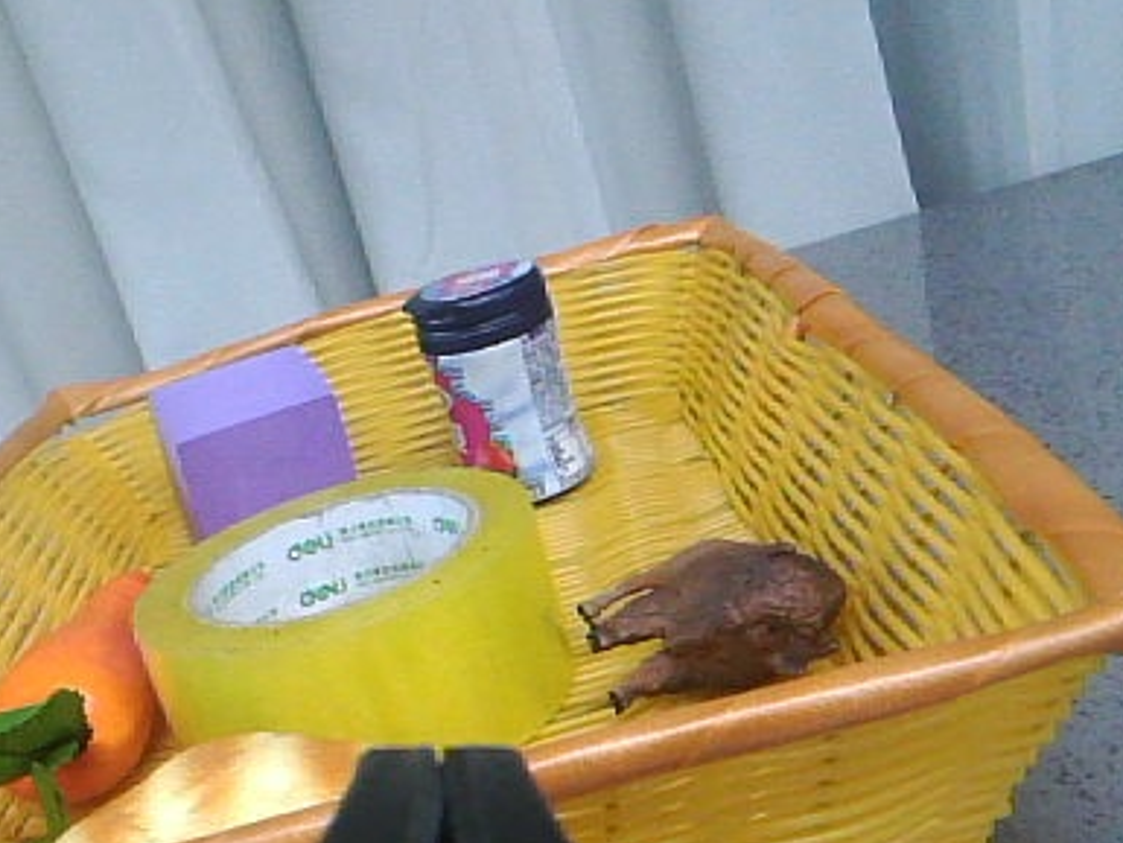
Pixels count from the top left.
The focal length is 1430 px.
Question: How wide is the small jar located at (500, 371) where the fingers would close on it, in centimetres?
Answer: About 4.2 centimetres.

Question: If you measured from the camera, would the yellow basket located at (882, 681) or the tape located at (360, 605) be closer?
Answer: Pretty sure it's the yellow basket.

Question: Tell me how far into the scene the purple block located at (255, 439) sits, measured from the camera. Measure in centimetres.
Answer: 48.2 centimetres.

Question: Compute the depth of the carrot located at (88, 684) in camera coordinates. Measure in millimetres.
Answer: About 379 millimetres from the camera.

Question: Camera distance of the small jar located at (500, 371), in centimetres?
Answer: Looks like 47.7 centimetres.

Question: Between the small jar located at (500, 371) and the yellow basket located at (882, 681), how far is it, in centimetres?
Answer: Roughly 27.5 centimetres in a straight line.

